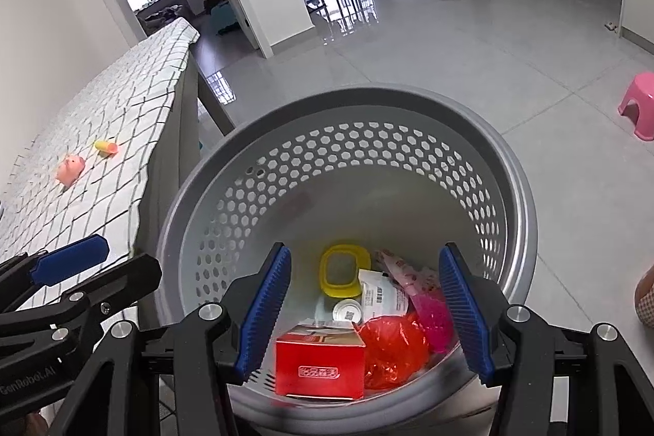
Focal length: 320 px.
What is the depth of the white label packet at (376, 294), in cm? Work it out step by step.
Real size ≈ 5.0 cm
Edge pixels: (361, 296), (402, 292)
Size in the image = √((402 − 361)² + (296 − 292)²) = 41 px
Depth = focal length × real size / size in the image = 320 × 5.0 / 41 = 39.0 cm
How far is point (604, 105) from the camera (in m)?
1.111
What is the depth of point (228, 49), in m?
2.683
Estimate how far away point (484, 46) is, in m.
1.610
